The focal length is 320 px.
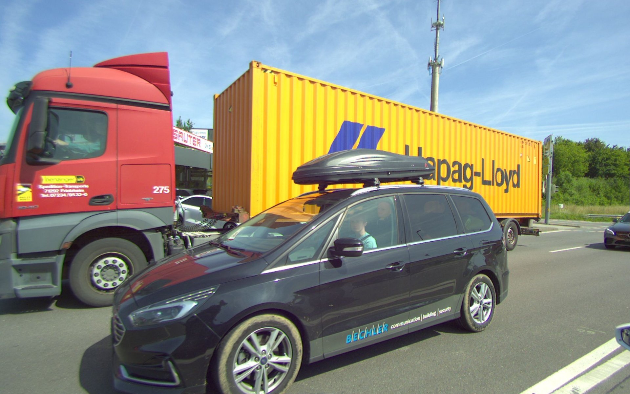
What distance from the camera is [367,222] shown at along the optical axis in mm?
3240

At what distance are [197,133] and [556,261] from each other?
31.5 ft

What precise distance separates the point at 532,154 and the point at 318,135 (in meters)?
10.1

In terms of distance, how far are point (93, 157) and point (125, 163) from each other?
1.38 feet

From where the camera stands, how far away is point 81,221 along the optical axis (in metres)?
4.66

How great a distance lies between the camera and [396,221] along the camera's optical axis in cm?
375

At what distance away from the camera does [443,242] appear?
3639mm

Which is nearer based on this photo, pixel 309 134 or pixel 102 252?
pixel 102 252

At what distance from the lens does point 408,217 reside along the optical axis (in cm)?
516

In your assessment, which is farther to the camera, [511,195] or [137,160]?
[511,195]

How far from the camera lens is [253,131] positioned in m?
7.54

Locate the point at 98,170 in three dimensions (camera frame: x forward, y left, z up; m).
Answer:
(4.74, 3.21, 0.40)

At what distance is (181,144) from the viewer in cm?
534

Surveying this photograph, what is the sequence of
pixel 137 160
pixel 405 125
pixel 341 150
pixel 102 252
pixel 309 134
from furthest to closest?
pixel 405 125 > pixel 341 150 > pixel 309 134 > pixel 137 160 > pixel 102 252

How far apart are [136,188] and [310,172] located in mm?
3197

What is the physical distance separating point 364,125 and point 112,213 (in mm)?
5300

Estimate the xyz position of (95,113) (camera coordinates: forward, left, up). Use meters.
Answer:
(4.78, 3.28, 1.23)

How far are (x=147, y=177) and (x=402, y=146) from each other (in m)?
5.93

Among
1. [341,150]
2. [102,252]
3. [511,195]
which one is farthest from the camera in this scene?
[511,195]

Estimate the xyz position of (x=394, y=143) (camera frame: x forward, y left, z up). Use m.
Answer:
(8.11, -1.93, 1.36)

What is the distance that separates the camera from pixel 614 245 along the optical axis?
12.5 meters

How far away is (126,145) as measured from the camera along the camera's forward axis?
4.95 metres

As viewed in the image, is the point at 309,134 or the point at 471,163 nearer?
the point at 309,134
